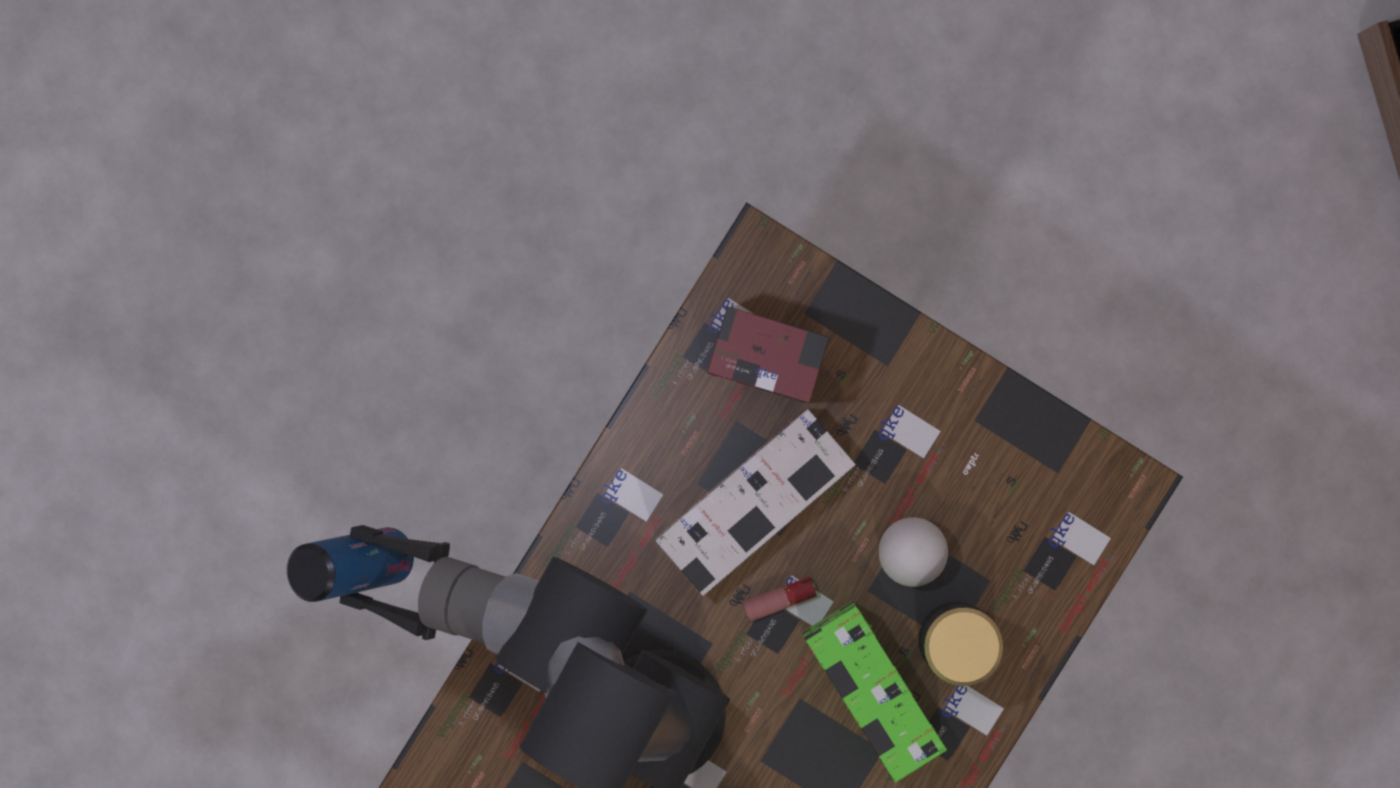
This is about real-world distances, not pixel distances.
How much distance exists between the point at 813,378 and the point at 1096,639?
1093 mm

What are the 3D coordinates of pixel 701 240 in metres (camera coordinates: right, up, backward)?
(0.002, 0.183, -4.410)

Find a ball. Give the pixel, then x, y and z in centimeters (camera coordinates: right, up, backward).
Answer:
(913, 551), at (20.4, -15.0, -352.7)

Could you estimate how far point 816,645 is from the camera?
350.6 centimetres

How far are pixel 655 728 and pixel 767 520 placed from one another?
39.0 centimetres

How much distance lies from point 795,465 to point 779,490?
0.093ft

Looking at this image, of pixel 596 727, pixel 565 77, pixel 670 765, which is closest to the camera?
pixel 596 727

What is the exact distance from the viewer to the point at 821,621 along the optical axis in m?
3.576

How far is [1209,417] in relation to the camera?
4.411 m

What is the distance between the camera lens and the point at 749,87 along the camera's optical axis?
14.469ft

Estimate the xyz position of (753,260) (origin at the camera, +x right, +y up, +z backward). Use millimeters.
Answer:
(52, 130, -3594)

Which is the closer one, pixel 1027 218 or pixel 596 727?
pixel 596 727

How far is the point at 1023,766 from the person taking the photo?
14.472 ft

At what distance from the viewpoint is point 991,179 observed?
441.0 centimetres

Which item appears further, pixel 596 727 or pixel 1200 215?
pixel 1200 215

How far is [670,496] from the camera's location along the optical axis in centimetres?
359.4

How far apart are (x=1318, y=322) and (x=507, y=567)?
3.319ft

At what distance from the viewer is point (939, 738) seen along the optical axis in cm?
350.6

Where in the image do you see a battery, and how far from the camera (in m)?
[780, 599], 3.573 m
